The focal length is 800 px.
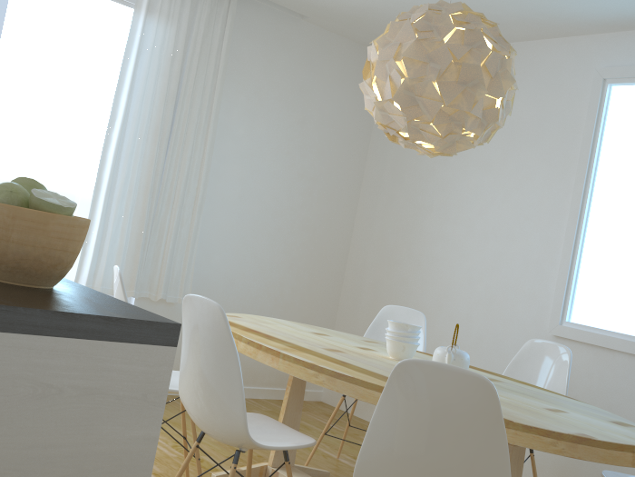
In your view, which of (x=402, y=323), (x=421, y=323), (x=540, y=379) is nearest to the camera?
(x=402, y=323)

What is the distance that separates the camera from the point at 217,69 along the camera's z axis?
521 centimetres

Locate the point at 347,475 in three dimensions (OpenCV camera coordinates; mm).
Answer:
(158, 1230, 4219)

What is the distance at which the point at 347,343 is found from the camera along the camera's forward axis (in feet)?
12.1

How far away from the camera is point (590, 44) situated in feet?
15.8

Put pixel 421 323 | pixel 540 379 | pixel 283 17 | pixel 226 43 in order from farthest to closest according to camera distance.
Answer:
pixel 283 17 → pixel 226 43 → pixel 421 323 → pixel 540 379

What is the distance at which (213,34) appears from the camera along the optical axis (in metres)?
5.17

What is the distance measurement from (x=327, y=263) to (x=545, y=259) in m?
1.78

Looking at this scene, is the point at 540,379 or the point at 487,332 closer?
the point at 540,379

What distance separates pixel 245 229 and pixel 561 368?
247 centimetres

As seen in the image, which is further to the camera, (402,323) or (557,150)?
(557,150)

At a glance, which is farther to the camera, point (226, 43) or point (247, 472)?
point (226, 43)

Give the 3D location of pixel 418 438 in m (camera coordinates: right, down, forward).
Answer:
(0.26, 0.51, 2.06)

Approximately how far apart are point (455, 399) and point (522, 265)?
3.08 meters

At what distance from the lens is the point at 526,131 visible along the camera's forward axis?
507 centimetres

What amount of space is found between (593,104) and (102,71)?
2.95m

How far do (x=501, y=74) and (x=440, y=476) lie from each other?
5.45ft

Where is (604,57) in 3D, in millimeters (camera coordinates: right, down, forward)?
(1692, -1065, 4719)

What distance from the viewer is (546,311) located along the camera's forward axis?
476cm

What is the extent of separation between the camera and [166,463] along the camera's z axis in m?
3.80

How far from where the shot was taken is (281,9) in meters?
5.53

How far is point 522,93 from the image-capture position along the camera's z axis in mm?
5136

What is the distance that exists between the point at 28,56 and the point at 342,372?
2961mm
